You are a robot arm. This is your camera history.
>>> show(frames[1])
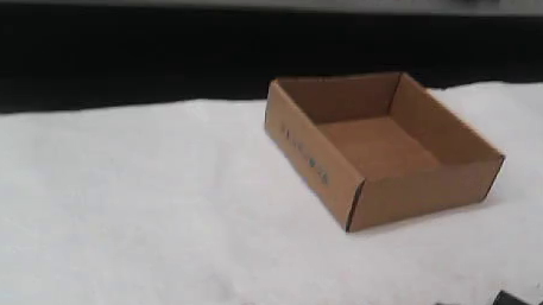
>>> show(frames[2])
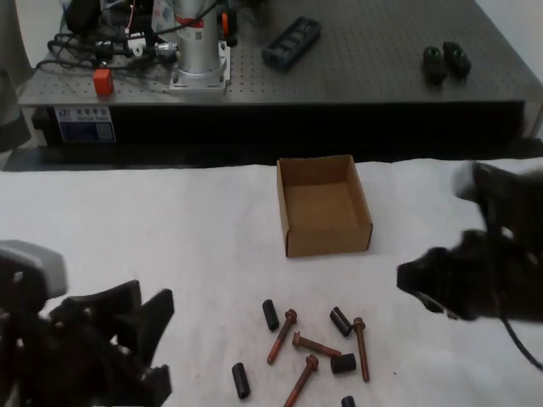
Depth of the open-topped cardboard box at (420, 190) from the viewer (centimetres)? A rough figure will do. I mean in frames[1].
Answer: It's about 46 cm away.
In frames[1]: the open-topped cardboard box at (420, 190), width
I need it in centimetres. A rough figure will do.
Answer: Approximately 18 cm.
